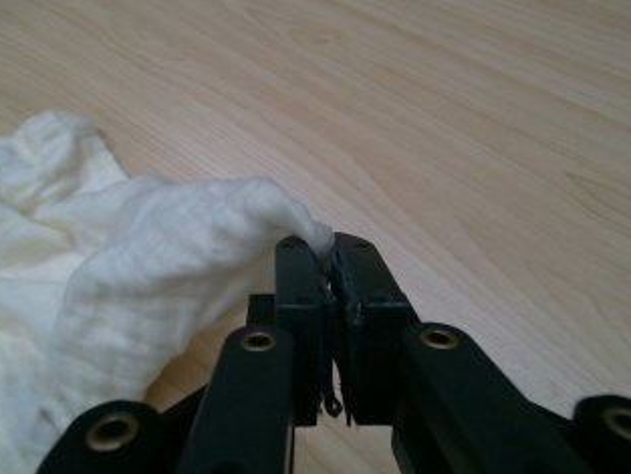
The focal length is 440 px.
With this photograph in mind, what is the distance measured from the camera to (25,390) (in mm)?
158

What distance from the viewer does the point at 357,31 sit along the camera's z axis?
27.8 centimetres

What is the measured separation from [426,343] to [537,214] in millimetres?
162

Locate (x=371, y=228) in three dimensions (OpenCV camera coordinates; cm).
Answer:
(2.5, -0.4, 20.1)

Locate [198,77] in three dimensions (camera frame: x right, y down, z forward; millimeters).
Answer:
(-70, -95, 257)

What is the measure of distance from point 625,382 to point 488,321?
49 mm

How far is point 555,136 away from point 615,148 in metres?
0.028

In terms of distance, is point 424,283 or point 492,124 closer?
point 424,283

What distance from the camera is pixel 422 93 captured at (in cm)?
24.7

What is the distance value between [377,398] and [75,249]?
0.553ft

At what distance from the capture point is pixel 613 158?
0.727 ft

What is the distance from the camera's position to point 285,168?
0.220m

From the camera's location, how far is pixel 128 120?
0.785ft

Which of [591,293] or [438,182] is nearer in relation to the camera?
[591,293]

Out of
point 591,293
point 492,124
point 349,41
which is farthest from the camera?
point 349,41

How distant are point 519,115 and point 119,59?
237 mm

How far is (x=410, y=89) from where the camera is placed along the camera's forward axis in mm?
249

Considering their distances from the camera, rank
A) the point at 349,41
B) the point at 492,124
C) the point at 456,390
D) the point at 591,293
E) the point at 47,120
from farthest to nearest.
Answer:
the point at 349,41
the point at 492,124
the point at 47,120
the point at 591,293
the point at 456,390

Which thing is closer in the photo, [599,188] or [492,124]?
[599,188]

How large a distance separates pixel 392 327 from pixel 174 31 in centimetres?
27.9

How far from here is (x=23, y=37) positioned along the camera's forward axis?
28.3 cm

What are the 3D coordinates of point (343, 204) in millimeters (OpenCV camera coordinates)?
(13, -15, 208)

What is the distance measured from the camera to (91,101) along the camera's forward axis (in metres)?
0.248
